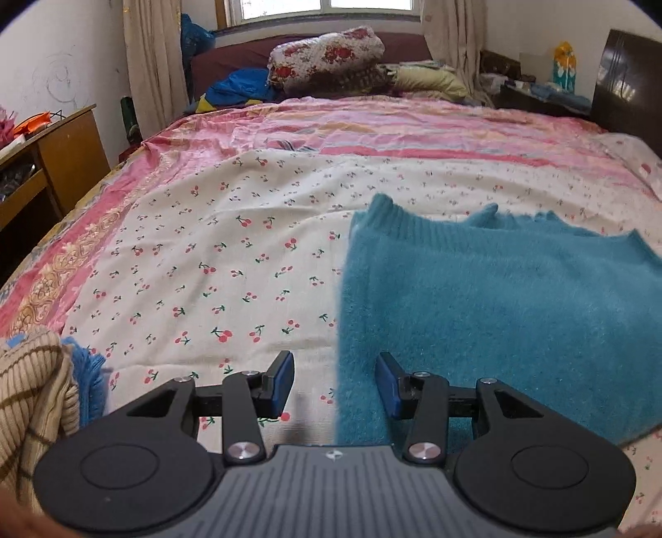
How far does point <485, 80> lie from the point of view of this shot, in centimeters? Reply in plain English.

The depth of point <485, 80> is 151.1 cm.

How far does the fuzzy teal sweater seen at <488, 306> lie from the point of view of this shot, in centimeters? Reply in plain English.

The depth of the fuzzy teal sweater seen at <488, 306> is 19.9 cm.

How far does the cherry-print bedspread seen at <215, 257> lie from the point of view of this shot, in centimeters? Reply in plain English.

The depth of the cherry-print bedspread seen at <215, 257> is 30.3 cm.

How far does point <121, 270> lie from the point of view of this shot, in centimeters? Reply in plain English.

The depth of point <121, 270> is 31.8 cm.

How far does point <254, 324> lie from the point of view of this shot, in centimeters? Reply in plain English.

The depth of point <254, 324> is 24.3 cm.

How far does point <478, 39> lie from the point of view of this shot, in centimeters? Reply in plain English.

The depth of point <478, 39> is 141.6 cm.

